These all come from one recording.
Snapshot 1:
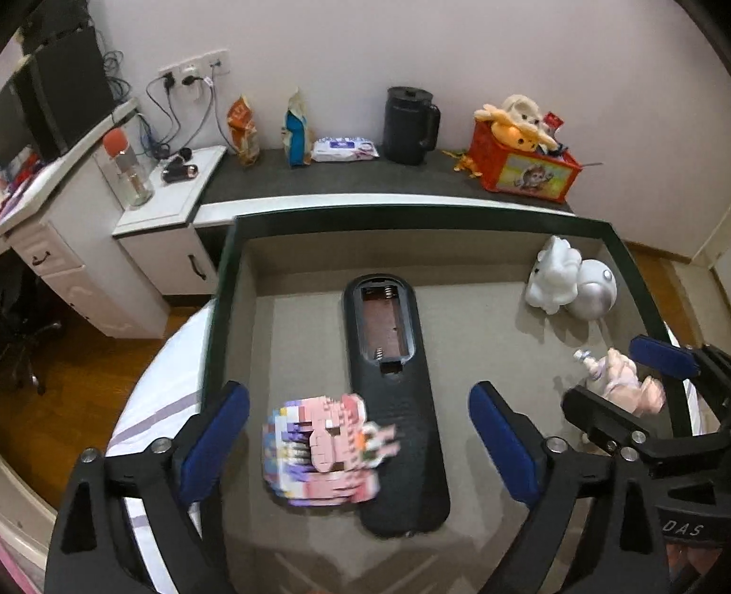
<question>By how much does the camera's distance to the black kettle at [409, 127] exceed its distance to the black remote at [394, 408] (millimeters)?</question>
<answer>563 mm.</answer>
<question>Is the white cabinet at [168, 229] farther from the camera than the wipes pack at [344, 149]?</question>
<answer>No.</answer>
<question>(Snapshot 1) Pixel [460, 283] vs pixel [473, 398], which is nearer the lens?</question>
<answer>Pixel [473, 398].</answer>
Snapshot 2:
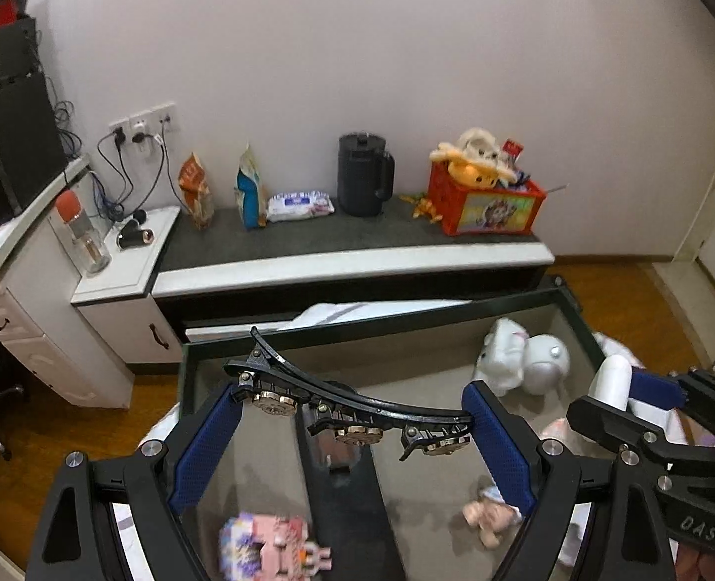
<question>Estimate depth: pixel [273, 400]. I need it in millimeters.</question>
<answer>99 mm.</answer>
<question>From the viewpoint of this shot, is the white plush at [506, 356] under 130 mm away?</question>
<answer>No.</answer>
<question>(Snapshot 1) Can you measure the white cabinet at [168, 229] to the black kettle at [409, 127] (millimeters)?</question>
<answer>709 mm.</answer>
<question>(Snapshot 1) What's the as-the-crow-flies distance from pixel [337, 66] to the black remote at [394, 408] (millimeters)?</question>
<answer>888 mm.</answer>
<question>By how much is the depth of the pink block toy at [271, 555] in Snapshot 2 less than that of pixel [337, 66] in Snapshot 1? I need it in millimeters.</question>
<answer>538 mm.</answer>
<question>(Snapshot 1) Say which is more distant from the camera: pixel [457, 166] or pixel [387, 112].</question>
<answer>Pixel [457, 166].</answer>
